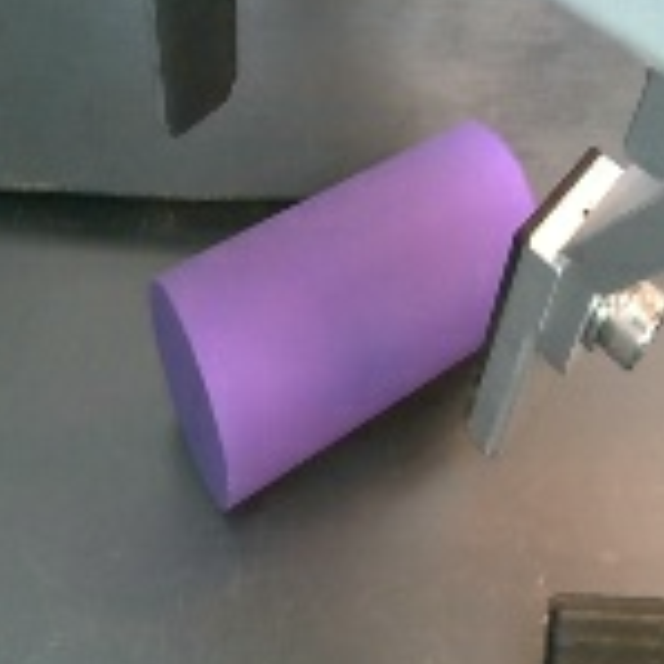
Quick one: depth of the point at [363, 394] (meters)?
0.181
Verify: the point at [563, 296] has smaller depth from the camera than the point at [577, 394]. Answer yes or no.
yes
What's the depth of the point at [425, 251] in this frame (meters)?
0.182
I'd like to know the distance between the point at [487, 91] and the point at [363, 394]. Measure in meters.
0.106
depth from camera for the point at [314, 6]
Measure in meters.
0.239
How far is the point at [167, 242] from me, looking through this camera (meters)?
0.244
